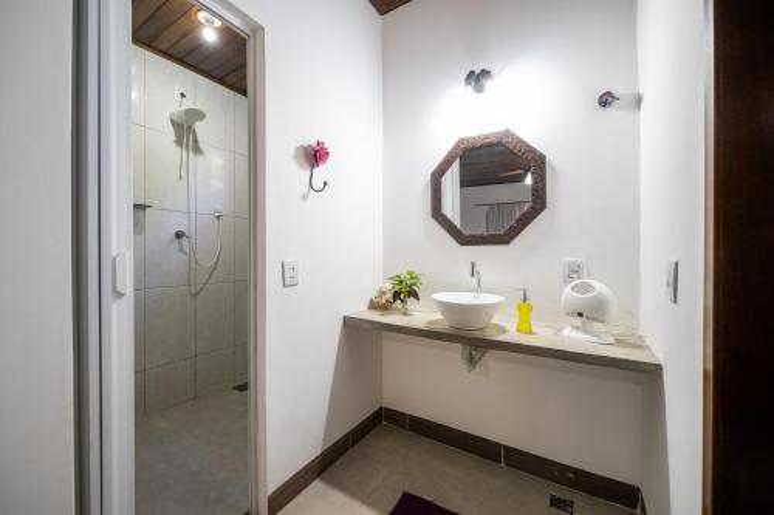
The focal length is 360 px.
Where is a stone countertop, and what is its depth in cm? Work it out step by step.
Position in the image: (514, 341)
Opposite edges: (344, 319), (660, 362)
Span in the image = √((660 − 344)² + (362 − 319)²) = 319 px
Physical span ≈ 113.4 cm
Depth = focal length × physical span / span in the image = 360 × 113.4 / 319 = 128.0 cm
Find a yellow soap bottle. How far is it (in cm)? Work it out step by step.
Position in the image: (523, 314)
Opposite edges: (523, 288), (523, 333)
Span in the image = 333 − 288 = 45 px
Physical span ≈ 17.5 cm
Depth = focal length × physical span / span in the image = 360 × 17.5 / 45 = 140.0 cm
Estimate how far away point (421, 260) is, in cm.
176.9
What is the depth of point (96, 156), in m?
0.88
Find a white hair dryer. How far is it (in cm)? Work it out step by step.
Position in the image: (589, 310)
Opposite edges: (584, 279), (595, 342)
Span in the image = √((595 − 584)² + (342 − 279)²) = 64 px
Physical span ≈ 22.4 cm
Depth = focal length × physical span / span in the image = 360 × 22.4 / 64 = 126.0 cm
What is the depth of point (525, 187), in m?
1.52
